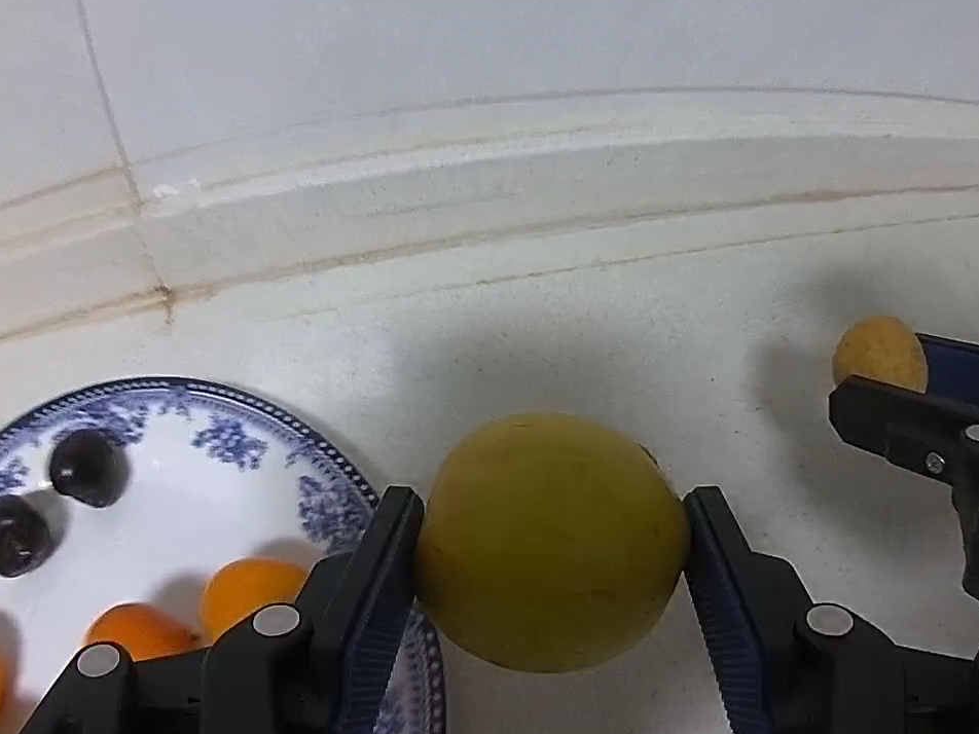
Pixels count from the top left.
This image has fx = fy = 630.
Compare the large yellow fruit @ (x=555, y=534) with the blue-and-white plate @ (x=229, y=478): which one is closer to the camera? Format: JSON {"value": "large yellow fruit"}
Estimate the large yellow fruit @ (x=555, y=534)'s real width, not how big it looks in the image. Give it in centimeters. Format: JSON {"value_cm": 4.3}
